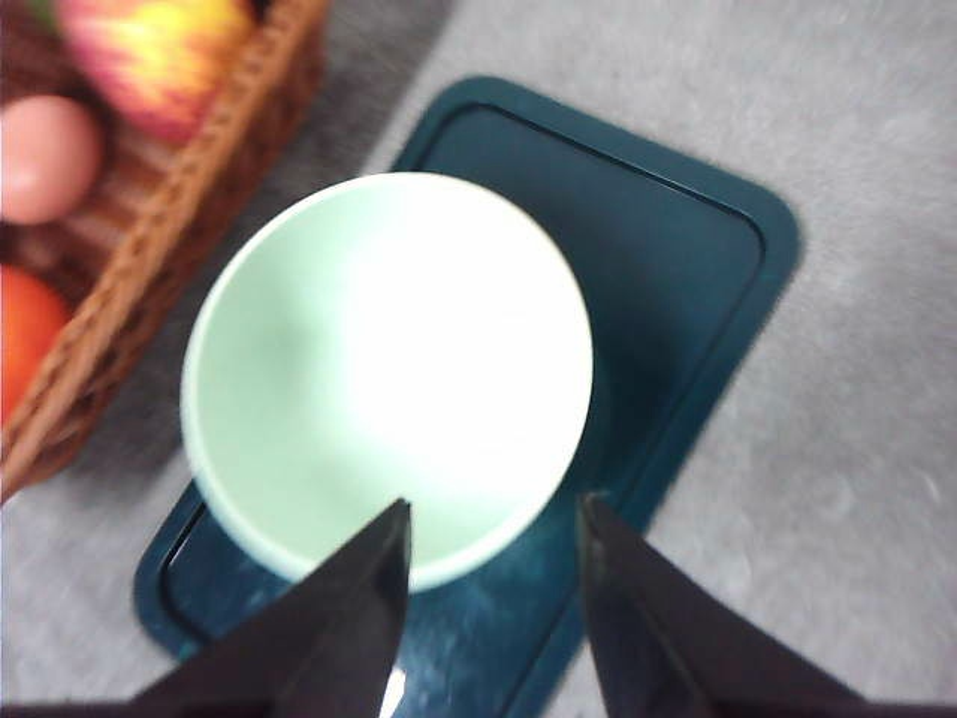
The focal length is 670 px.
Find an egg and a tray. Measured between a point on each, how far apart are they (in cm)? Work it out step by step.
Egg: pixel (51, 160), depth ≈ 28.4 cm
Tray: pixel (679, 250), depth ≈ 25.9 cm
Gap in the image plane ≈ 25.9 cm
Depth gap = 28.4 - 25.9 = 2.5 cm
Straight-line distance = sqrt(gap in the image plane^2 + depth gap^2) = sqrt(25.9^2 + 2.5^2) = 26.0 cm
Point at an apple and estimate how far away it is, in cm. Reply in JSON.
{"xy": [157, 56], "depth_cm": 25.1}
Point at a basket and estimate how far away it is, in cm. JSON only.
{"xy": [121, 258], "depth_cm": 23.7}
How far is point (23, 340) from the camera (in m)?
0.255
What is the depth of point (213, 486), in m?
0.214
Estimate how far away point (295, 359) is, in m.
0.248
